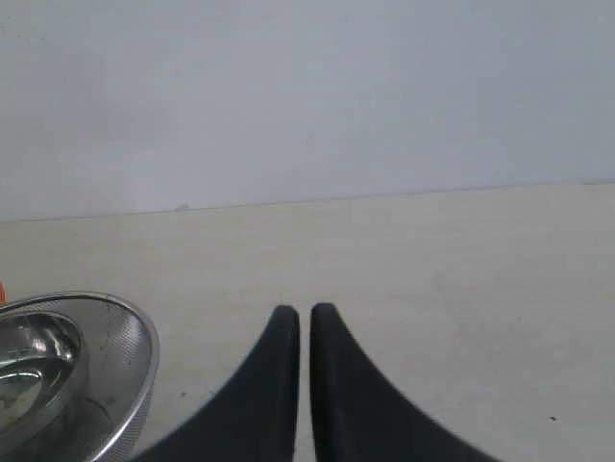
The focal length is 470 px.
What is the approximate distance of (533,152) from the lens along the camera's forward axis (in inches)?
27.02

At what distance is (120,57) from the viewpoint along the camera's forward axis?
0.619 metres

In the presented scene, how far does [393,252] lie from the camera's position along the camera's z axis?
578mm

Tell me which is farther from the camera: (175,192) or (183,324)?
(175,192)

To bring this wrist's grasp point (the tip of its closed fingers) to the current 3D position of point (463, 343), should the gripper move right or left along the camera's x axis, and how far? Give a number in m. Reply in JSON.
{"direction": "right", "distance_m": 0.145}

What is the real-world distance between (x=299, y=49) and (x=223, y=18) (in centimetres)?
10.1

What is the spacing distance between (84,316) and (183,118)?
333 mm

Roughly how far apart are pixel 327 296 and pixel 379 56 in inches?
12.60

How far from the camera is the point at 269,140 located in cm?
67.5

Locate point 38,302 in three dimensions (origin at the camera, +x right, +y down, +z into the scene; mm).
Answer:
(-230, 77, 412)

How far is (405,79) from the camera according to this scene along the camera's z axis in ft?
2.075

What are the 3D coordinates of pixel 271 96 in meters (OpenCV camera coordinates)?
(-0.047, -0.158, 0.644)

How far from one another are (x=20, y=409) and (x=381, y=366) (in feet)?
0.953

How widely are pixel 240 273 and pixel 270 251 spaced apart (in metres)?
0.056

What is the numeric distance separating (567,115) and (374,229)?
31.2cm

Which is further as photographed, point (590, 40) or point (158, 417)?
point (590, 40)

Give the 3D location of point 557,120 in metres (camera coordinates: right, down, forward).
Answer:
(0.349, -0.128, 0.663)

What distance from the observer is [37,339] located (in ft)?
1.314

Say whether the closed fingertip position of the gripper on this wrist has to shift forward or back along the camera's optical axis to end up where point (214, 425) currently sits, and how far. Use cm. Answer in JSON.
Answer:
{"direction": "back", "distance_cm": 5.2}

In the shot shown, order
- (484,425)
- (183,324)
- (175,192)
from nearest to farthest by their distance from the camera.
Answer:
(484,425)
(183,324)
(175,192)

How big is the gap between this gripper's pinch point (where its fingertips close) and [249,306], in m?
0.400

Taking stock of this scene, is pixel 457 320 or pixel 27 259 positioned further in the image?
pixel 27 259

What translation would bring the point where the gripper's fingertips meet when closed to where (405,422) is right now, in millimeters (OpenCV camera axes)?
(15, -2, -51)

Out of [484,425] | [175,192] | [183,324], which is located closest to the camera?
[484,425]

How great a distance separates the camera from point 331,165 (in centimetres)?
69.5

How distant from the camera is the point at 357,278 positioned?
539 millimetres

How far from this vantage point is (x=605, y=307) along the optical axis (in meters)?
0.462
